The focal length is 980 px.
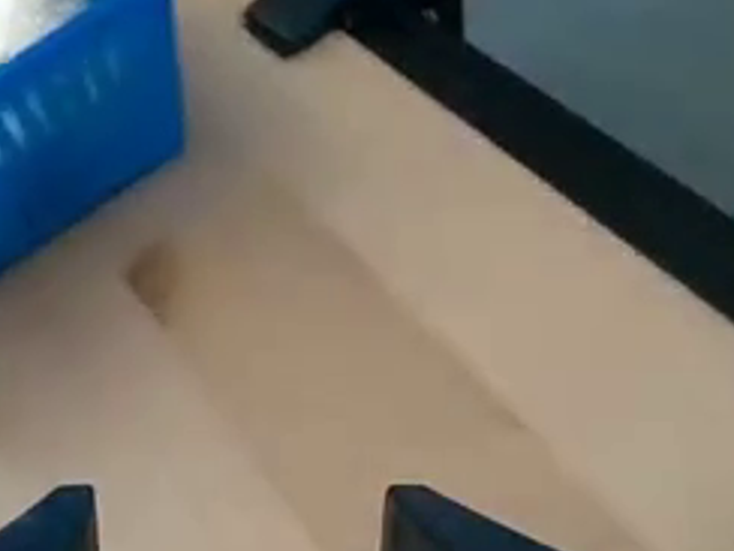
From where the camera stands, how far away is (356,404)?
203 millimetres

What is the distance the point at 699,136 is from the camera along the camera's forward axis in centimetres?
122.0

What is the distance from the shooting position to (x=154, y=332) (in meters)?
0.224

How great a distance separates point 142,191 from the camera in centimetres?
25.7

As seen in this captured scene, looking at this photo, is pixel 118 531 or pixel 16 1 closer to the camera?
pixel 118 531

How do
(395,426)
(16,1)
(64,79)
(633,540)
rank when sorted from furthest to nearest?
(16,1) → (64,79) → (395,426) → (633,540)

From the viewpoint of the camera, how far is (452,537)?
0.093m

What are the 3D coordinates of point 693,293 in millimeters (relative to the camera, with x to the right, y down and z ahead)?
(63, 4, 210)

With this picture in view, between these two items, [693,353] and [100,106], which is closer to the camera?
[693,353]

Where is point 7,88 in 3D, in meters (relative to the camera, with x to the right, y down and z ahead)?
(-0.079, -0.042, 0.210)

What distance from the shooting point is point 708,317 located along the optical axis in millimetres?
206

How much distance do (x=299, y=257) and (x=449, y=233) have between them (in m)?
0.034

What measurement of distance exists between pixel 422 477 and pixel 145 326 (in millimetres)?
76

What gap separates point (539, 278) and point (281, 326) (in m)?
0.055

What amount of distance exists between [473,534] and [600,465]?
3.99 inches

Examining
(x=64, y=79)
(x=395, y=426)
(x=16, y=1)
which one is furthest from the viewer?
(x=16, y=1)

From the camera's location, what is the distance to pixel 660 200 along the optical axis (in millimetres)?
226

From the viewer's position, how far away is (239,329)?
0.724 feet

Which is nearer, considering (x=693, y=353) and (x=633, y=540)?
(x=633, y=540)

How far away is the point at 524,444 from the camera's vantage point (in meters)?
0.193

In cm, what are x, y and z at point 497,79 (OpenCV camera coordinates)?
(3.1, -4.8, 26.1)

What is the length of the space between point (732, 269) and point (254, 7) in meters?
0.153

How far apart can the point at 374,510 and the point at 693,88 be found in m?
1.173
